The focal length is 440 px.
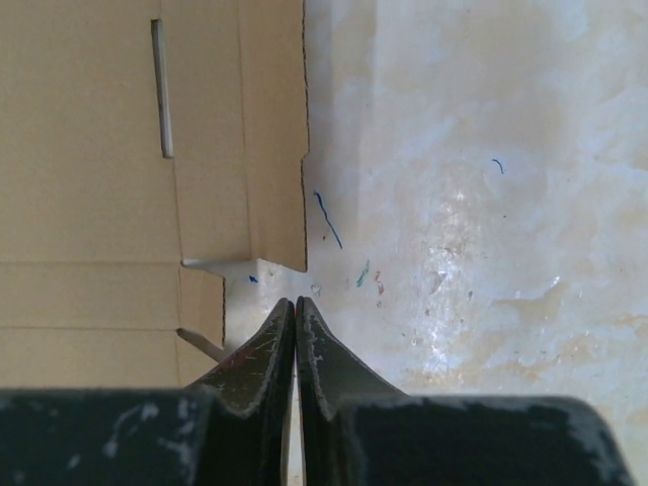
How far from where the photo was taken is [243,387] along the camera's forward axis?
0.075 metres

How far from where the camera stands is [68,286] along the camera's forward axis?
0.593 feet

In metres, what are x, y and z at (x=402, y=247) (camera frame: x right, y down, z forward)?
(0.030, 0.002, 0.172)

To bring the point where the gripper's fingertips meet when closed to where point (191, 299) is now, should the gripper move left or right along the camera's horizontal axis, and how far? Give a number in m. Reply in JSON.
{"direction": "left", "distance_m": 0.045}

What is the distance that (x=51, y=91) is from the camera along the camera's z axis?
166mm

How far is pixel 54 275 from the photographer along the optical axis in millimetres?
180

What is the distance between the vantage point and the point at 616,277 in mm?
170

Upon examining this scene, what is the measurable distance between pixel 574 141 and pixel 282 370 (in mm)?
139

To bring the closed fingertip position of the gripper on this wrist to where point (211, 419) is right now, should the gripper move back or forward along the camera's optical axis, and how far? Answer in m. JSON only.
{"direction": "back", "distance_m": 0.117}

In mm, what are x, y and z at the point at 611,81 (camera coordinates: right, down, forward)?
(101, -57, 157)

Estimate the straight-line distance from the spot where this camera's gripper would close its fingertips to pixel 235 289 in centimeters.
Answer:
4.0

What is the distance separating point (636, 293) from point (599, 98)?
0.245ft

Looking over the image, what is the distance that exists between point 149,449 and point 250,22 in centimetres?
15.9

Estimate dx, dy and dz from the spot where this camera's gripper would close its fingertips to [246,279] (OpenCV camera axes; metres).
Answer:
(-0.022, -0.006, 0.029)

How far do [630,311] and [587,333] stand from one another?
0.018m

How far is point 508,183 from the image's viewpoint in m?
0.165

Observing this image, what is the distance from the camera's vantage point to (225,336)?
183mm

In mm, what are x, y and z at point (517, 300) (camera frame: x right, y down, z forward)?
(76, 22, 174)

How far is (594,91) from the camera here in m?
0.158

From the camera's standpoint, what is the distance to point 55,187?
0.173 m

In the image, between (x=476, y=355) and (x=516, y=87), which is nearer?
(x=516, y=87)

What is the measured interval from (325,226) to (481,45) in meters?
0.085

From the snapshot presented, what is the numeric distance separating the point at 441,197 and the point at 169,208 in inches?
4.19
